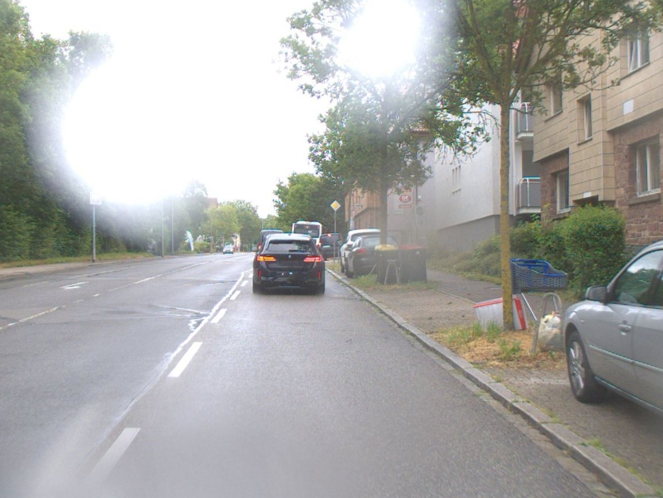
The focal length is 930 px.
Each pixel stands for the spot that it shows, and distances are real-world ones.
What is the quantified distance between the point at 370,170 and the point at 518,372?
59.2 ft

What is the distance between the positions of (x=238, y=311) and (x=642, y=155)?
10.2 m

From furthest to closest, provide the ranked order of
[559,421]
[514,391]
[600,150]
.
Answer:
[600,150] > [514,391] > [559,421]

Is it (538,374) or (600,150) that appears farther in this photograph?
(600,150)

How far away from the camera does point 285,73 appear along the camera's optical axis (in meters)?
29.9

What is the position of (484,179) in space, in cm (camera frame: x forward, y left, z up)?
(3646, -597, 261)

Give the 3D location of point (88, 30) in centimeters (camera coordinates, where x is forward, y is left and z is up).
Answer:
(7012, 1848, 1581)

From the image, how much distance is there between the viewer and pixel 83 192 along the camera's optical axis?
55.3m

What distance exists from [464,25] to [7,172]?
39.8m

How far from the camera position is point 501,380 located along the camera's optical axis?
31.9 feet

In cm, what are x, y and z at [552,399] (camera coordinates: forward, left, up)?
(859, -201, -130)

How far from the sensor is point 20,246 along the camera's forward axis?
50.2 metres

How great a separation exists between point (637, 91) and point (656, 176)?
6.72 ft

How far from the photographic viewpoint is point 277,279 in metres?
23.2

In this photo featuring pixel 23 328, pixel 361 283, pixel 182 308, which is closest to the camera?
pixel 23 328

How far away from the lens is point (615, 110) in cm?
2252

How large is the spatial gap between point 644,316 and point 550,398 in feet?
6.49

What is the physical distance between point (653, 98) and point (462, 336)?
9.95m

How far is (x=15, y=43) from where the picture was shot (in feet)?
162

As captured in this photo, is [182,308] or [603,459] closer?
[603,459]

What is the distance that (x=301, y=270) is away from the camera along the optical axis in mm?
23301

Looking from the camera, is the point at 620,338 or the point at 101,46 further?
the point at 101,46

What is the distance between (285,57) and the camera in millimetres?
29893
